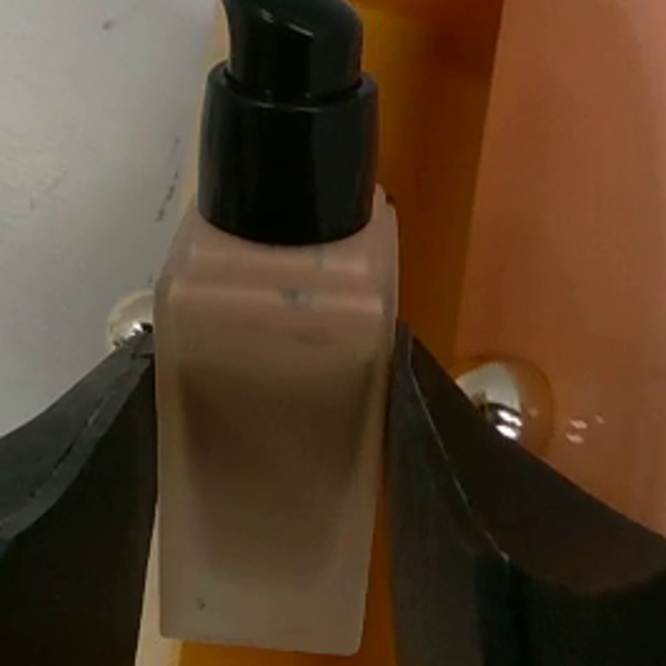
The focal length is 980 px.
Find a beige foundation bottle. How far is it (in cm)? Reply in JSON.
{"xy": [279, 281], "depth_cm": 12.9}
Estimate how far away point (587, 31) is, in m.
0.192
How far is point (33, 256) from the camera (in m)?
0.360
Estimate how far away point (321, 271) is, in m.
0.130
